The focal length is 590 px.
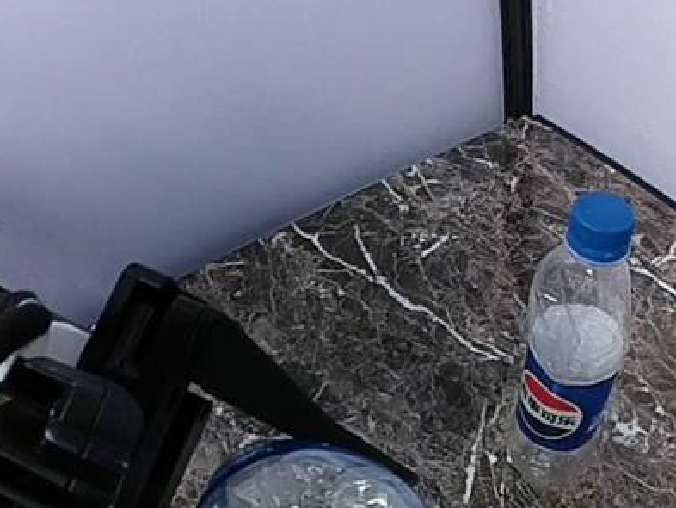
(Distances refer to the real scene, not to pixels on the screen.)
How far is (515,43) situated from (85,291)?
0.607m

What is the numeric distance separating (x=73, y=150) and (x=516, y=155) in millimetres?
492

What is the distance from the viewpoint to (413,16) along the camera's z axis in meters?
0.643

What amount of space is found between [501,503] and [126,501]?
1.056 feet

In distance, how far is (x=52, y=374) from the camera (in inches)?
3.06

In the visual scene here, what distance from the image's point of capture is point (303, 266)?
1.966ft

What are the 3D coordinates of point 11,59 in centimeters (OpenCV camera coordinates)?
(-28.8, -18.2, 45.5)

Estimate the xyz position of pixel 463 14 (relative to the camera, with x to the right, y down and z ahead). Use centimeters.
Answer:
(15.5, -29.4, 67.6)

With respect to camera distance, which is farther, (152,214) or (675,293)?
(152,214)

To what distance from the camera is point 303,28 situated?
1.930 ft

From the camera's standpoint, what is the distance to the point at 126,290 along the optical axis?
15.5 cm

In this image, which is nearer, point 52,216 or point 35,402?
point 35,402

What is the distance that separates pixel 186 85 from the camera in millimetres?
558

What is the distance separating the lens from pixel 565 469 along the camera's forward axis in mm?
359

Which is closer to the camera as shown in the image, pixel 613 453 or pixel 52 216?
pixel 613 453

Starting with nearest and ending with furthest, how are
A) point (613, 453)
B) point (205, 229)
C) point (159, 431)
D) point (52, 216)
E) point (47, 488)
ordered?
point (47, 488)
point (159, 431)
point (613, 453)
point (52, 216)
point (205, 229)

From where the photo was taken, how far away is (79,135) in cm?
52.6

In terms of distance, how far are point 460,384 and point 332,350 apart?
117 millimetres

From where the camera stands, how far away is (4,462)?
0.071 meters

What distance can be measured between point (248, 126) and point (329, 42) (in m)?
0.127

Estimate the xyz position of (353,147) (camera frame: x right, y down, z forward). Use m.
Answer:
(0.019, -0.127, 0.699)

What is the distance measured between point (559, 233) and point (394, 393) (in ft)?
0.812

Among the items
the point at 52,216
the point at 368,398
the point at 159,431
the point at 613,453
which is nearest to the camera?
the point at 159,431
